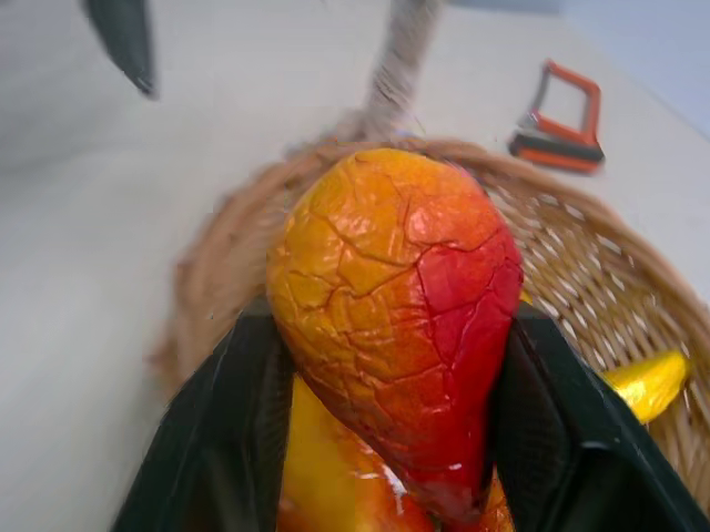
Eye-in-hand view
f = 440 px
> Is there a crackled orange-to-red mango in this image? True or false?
true
